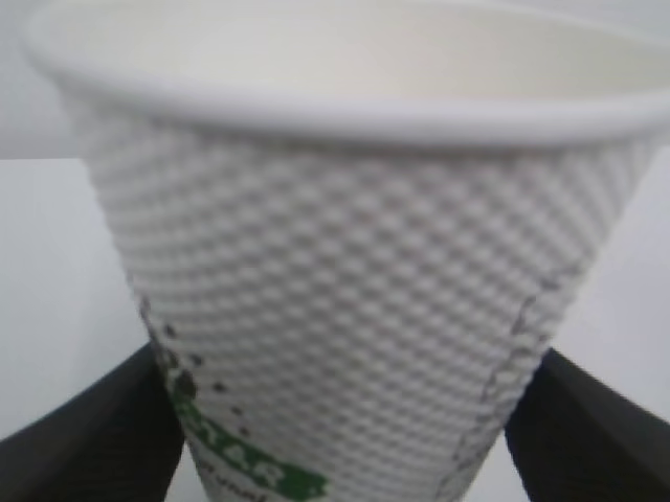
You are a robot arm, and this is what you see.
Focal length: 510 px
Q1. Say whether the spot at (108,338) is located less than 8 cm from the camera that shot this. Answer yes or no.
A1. No.

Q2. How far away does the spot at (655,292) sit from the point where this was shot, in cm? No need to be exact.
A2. 22 cm.

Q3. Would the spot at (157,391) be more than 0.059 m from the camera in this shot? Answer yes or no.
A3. Yes.

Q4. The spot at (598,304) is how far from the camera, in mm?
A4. 212 mm.

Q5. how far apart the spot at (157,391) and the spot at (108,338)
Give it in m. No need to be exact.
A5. 0.09 m.

